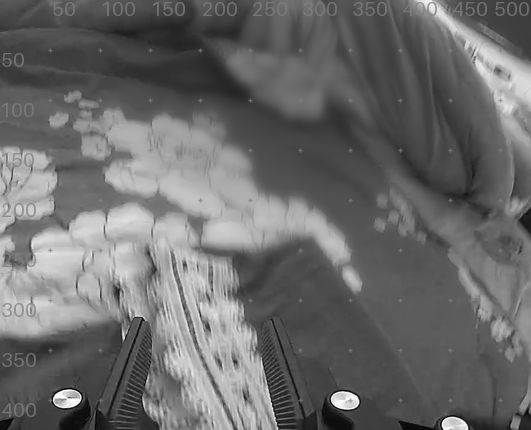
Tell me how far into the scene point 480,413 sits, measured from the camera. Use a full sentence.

The z-distance from the camera to point 480,413 is 26.9cm.

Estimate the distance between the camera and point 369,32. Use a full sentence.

Point 369,32 is at a depth of 61.6cm.

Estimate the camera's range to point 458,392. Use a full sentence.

Measured from the camera, point 458,392 is 27.2cm away.

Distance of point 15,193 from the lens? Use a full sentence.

Seen from the camera, point 15,193 lies at a depth of 24.0cm.

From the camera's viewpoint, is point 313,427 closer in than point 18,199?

yes

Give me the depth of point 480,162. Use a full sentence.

The camera depth at point 480,162 is 61.4cm.

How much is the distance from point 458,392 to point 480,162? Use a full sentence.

A string stretched from point 458,392 to point 480,162 would measure 48.2cm.

